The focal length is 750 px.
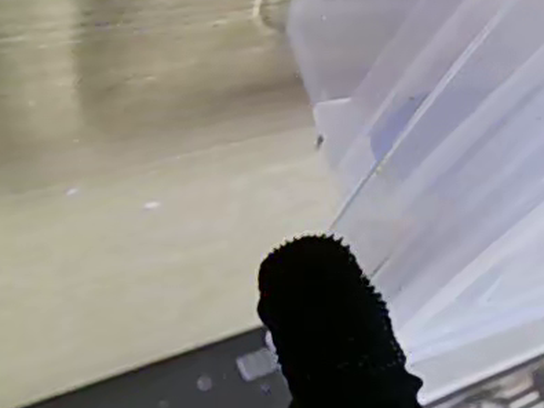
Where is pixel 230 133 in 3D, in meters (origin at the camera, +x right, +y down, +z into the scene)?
(-0.012, -0.021, 0.247)

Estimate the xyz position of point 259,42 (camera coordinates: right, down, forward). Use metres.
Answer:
(-0.002, -0.041, 0.208)

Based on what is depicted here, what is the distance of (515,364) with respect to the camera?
55.6 centimetres

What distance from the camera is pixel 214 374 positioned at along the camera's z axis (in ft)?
1.682

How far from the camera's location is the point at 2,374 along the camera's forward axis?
0.391 m

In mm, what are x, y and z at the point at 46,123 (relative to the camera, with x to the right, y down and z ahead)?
(-56, -19, 208)

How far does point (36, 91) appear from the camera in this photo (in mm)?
195

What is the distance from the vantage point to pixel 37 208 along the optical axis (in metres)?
0.248

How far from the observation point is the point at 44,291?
1.032 feet

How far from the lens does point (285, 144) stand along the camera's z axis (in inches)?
10.60

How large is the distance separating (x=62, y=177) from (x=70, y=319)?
0.446 ft

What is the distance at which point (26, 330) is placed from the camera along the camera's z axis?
348mm

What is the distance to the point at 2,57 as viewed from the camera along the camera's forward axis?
17.9 cm

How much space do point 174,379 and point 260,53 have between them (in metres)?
0.338

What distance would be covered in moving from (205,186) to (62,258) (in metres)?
0.059
